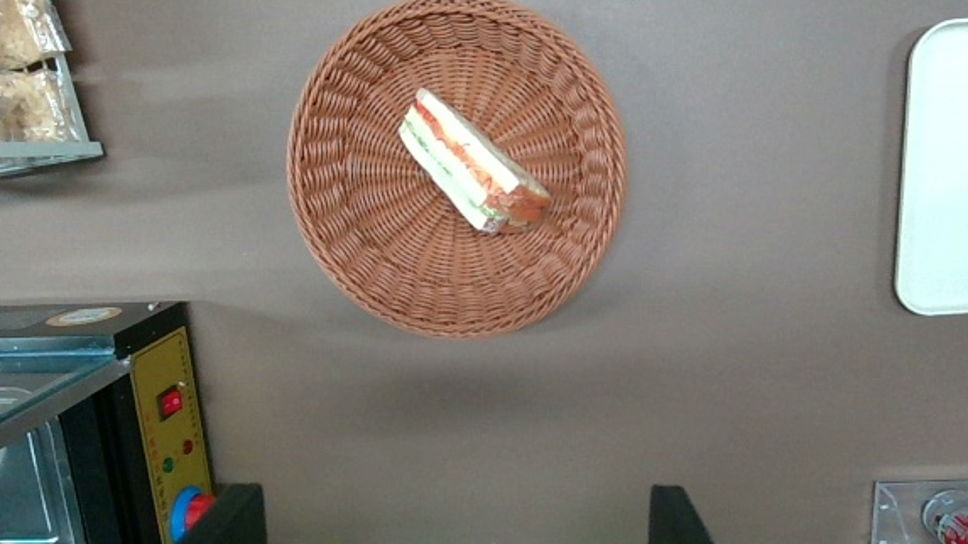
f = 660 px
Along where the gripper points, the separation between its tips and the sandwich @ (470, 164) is 376 mm.
